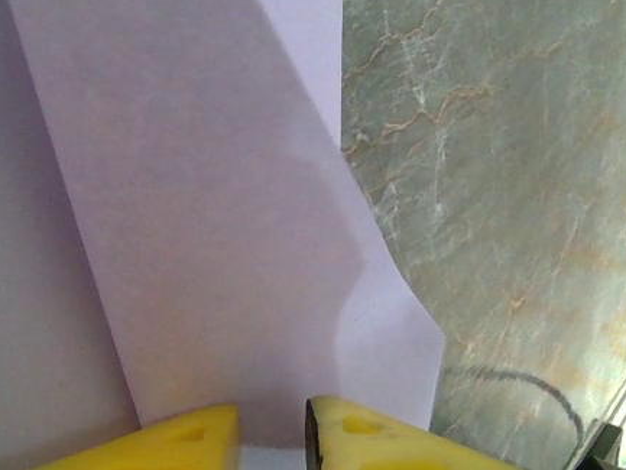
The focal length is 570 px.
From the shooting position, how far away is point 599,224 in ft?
0.98

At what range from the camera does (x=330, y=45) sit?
0.350 ft

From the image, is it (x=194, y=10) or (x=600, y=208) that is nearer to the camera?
(x=194, y=10)

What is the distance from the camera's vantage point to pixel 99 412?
0.270 ft

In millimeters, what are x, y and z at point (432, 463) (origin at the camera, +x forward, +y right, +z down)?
(72, 15, 28)

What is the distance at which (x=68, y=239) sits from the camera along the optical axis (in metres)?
0.07

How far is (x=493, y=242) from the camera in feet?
0.62

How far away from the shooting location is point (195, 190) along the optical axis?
0.09 m

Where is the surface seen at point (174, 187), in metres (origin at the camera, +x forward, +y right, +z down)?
(0.085, -0.021, -0.007)

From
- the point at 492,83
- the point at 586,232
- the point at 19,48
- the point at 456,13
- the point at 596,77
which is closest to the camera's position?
the point at 19,48

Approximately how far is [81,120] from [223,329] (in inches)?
1.68

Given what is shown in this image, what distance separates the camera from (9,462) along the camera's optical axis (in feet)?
0.24

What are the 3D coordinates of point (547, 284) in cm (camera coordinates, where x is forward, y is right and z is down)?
(24.6, 9.7, 2.0)

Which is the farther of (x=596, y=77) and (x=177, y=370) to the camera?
(x=596, y=77)

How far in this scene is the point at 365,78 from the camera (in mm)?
118

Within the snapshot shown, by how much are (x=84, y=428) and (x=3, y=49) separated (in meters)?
0.05

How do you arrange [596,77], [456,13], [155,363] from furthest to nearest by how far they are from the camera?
[596,77], [456,13], [155,363]

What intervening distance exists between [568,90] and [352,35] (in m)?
0.14

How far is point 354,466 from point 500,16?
0.451 feet

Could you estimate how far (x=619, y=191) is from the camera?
320 mm

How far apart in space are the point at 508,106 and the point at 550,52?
0.04m

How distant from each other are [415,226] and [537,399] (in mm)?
165
